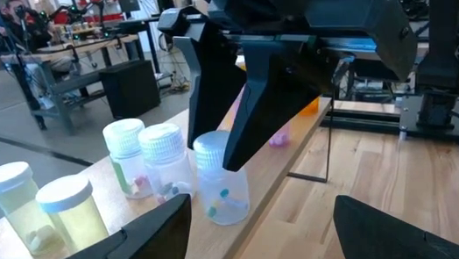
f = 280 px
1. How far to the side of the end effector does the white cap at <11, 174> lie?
15.2 centimeters to the left
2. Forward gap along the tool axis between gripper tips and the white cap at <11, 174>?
6.2 centimeters
